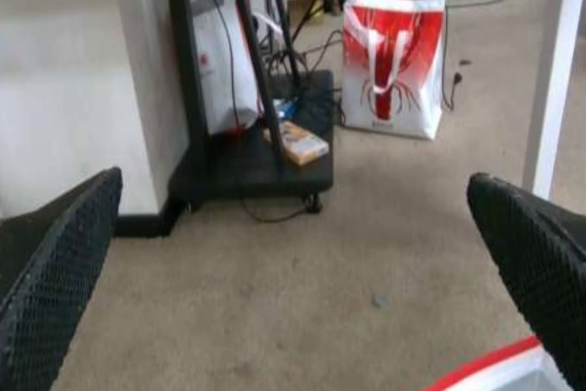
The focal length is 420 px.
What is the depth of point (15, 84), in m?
0.94
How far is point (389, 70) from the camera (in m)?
1.17
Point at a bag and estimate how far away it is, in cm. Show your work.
Position in the image: (393, 45)
Edge pixels: (343, 63), (443, 68)
Size in the image = sqrt((443 - 343)^2 + (68 - 63)^2) = 100 px
True size ≈ 27.7 cm
Distance from the camera = focal length * true size / size in the image = 420 * 27.7 / 100 = 116.3 cm
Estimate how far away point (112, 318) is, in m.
0.83
